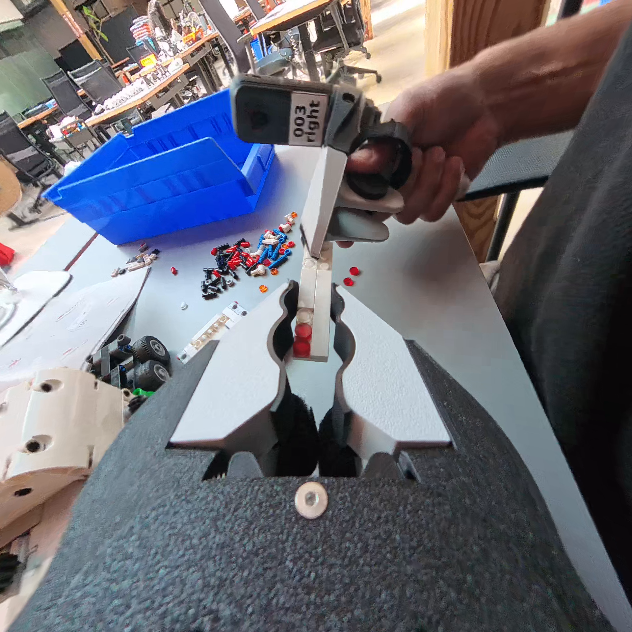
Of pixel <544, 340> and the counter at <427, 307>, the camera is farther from the counter at <427, 307>.
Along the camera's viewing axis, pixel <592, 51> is 0.176m out.
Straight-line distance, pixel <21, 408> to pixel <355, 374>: 0.158m.
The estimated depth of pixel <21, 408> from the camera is 0.124m.
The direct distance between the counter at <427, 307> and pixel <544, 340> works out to 0.073m.
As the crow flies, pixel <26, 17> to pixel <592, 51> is 8.484m.
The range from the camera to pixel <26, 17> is 4.606m.
